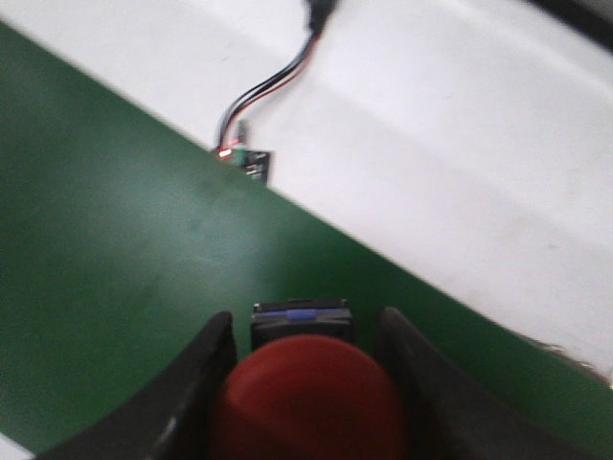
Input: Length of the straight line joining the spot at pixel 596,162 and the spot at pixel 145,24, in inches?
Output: ~11.0 inches.
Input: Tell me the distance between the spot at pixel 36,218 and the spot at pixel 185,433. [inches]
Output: ~6.9 inches.
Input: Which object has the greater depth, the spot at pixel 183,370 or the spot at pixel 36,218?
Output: The spot at pixel 36,218.
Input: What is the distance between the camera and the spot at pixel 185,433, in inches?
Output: ~2.7 inches.
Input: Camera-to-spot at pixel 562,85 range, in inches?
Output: ~11.2 inches.
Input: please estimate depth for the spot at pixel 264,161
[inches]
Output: ~10.9 inches.
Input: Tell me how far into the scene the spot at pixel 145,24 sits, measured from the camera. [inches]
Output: ~11.2 inches.
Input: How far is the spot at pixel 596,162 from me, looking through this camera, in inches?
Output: ~11.0 inches.
